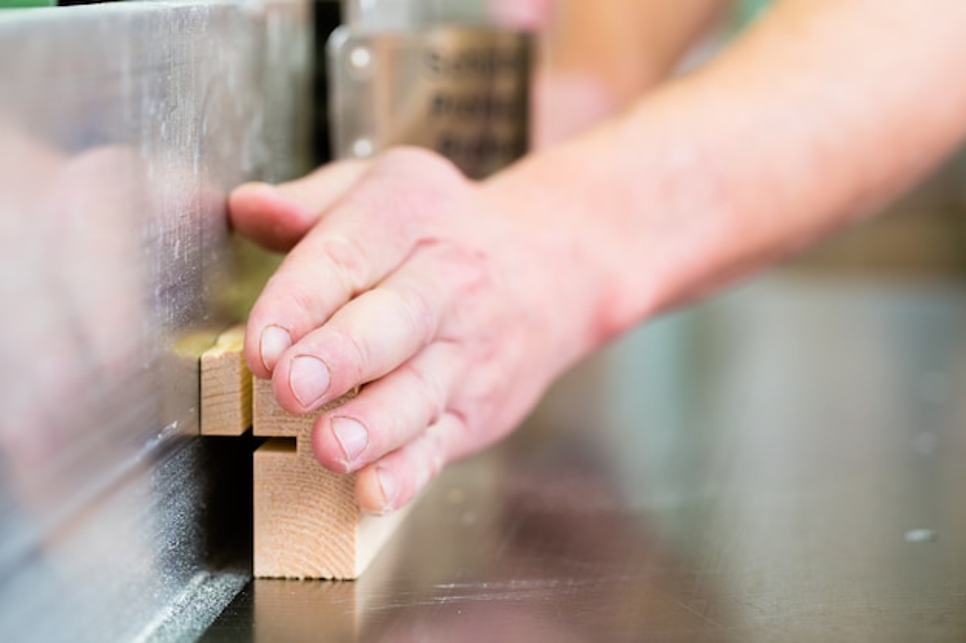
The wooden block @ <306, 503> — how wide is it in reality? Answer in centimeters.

3.4 centimetres.

